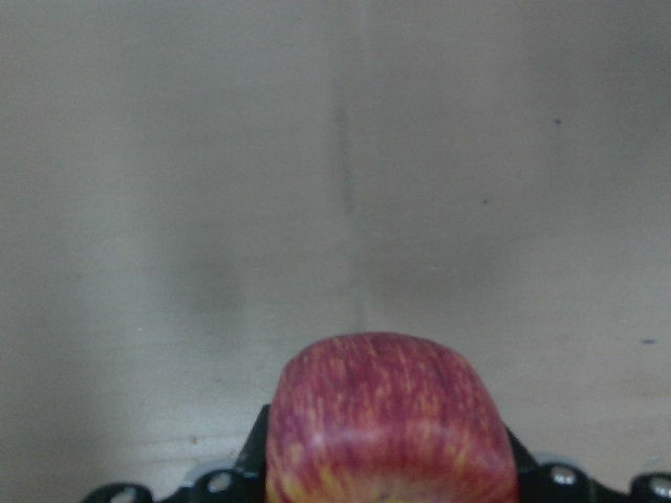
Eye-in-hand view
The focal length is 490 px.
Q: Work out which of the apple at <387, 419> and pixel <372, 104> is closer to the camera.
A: The apple at <387, 419>.
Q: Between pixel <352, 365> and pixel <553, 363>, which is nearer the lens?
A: Pixel <352, 365>.
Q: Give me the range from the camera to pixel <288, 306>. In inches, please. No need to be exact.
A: 9 in.
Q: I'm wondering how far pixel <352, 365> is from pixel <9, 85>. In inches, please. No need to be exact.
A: 9 in.
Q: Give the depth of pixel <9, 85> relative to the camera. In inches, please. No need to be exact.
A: 9 in.
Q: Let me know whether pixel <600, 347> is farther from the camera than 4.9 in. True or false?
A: True.
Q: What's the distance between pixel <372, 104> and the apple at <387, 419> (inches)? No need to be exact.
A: 6 in.
